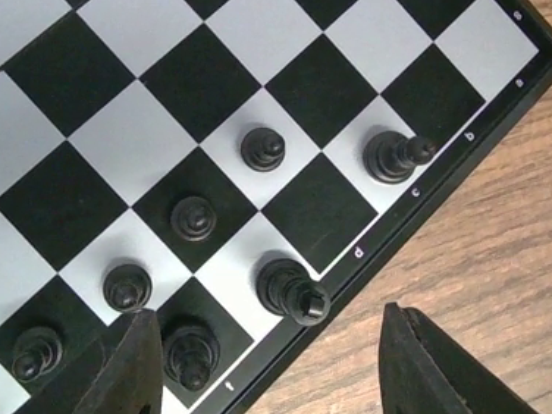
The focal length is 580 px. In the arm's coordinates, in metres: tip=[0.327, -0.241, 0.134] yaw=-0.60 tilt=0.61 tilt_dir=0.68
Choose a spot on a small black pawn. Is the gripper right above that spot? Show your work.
Small black pawn: at (126, 287)
Going straight down, the gripper lands at: (213, 280)
Error right in the picture ≈ -0.029 m
Error up in the picture ≈ 0.000 m
Picture right, in the arm's axes = (cos(yaw), sin(yaw)) = (cos(-0.60), sin(-0.60)) = (0.825, -0.565)
Picture up, in the arm's axes = (-sin(yaw), cos(yaw)) = (0.565, 0.825)
Move = error right · picture right + error up · picture up = -0.029 · (0.825, -0.565) + 0.000 · (0.565, 0.825) = (-0.024, 0.016) m
Goal = tip + move = (0.327, -0.241) + (-0.024, 0.016) = (0.303, -0.225) m
Length of the move = √((-0.024)² + 0.016²) = 0.029 m
Lined up (within 0.02 m)? 0.029 ≥ 0.02, so no
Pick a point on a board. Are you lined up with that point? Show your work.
Board: at (49, 27)
Going straight down, the gripper lands at: (213, 280)
Error right in the picture ≈ -0.057 m
Error up in the picture ≈ 0.087 m
Picture right, in the arm's axes = (cos(yaw), sin(yaw)) = (cos(-0.60), sin(-0.60)) = (0.825, -0.565)
Picture up, in the arm's axes = (-sin(yaw), cos(yaw)) = (0.565, 0.825)
Move = error right · picture right + error up · picture up = -0.057 · (0.825, -0.565) + 0.087 · (0.565, 0.825) = (0.002, 0.104) m
Goal = tip + move = (0.327, -0.241) + (0.002, 0.104) = (0.329, -0.137) m
Length of the move = √(0.002² + 0.104²) = 0.104 m
Lined up (within 0.02 m)? 0.104 ≥ 0.02, so no
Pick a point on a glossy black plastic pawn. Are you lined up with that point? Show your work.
Glossy black plastic pawn: at (391, 154)
Going straight down, the gripper lands at: (213, 280)
Error right in the picture ≈ 0.061 m
Error up in the picture ≈ 0.043 m
Picture right, in the arm's axes = (cos(yaw), sin(yaw)) = (cos(-0.60), sin(-0.60)) = (0.825, -0.565)
Picture up, in the arm's axes = (-sin(yaw), cos(yaw)) = (0.565, 0.825)
Move = error right · picture right + error up · picture up = 0.061 · (0.825, -0.565) + 0.043 · (0.565, 0.825) = (0.075, 0.001) m
Goal = tip + move = (0.327, -0.241) + (0.075, 0.001) = (0.402, -0.240) m
Length of the move = √(0.075² + 0.001²) = 0.075 m
Lined up (within 0.02 m)? 0.075 ≥ 0.02, so no
